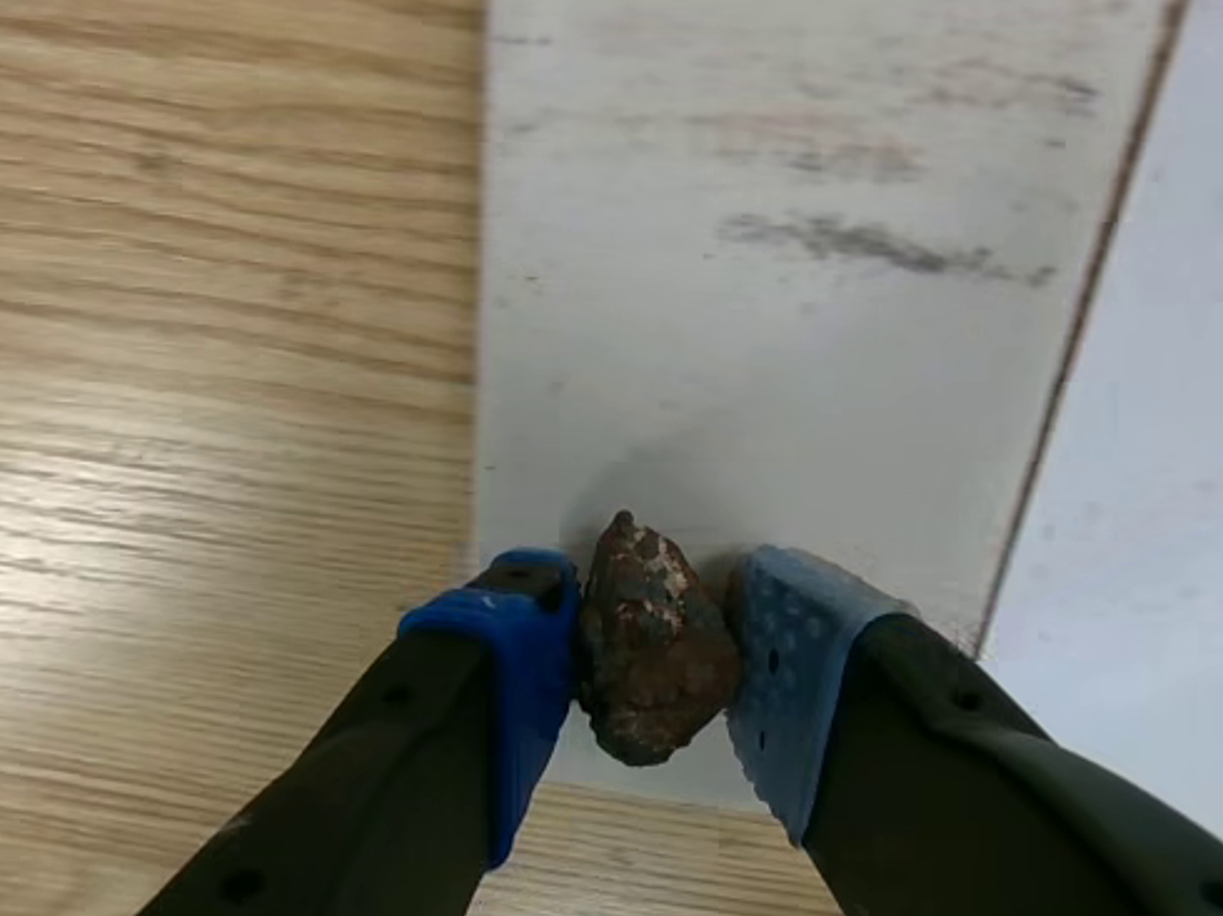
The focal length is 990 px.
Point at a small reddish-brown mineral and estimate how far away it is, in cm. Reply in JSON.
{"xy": [662, 667], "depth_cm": 12.5}
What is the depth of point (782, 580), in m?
0.116
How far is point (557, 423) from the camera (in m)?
0.110
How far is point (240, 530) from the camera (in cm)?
13.5
